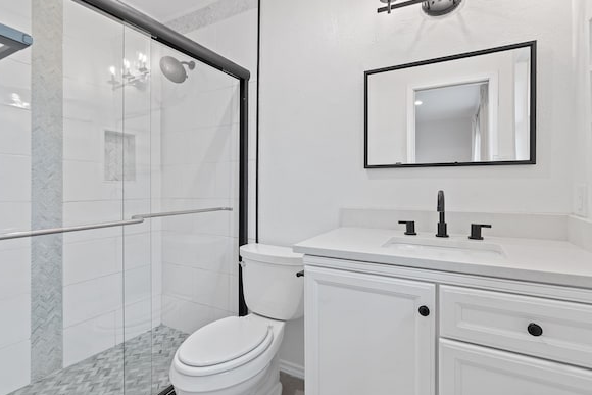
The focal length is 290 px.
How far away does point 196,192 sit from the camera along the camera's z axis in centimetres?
196

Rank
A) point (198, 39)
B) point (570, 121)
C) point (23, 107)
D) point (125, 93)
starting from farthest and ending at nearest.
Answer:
point (198, 39), point (125, 93), point (23, 107), point (570, 121)

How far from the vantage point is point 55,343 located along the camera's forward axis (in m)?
1.54

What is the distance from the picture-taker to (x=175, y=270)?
2.02m

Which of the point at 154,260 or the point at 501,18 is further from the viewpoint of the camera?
the point at 154,260

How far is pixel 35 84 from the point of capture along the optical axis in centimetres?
143

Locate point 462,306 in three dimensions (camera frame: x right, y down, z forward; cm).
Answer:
(50, 33, 86)

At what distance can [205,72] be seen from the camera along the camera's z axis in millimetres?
1831

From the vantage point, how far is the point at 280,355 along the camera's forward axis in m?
1.81

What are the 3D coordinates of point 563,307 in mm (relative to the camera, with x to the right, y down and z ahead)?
(696, 286, 746)

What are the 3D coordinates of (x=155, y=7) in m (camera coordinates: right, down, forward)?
(-1.06, -1.44, 2.17)

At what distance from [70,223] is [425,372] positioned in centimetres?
181

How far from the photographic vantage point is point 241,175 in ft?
6.13

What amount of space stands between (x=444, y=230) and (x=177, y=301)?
1738 millimetres

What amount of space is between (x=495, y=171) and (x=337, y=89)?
88cm

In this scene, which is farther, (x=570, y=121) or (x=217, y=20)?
(x=217, y=20)

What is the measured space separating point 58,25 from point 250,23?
1034mm

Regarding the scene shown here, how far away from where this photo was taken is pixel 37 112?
147 centimetres

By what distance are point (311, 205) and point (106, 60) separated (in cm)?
147

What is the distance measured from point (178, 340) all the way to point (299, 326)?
818 millimetres

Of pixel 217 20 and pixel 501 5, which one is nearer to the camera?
pixel 501 5

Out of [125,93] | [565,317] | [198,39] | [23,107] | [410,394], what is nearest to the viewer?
[565,317]

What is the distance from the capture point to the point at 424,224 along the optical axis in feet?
4.50
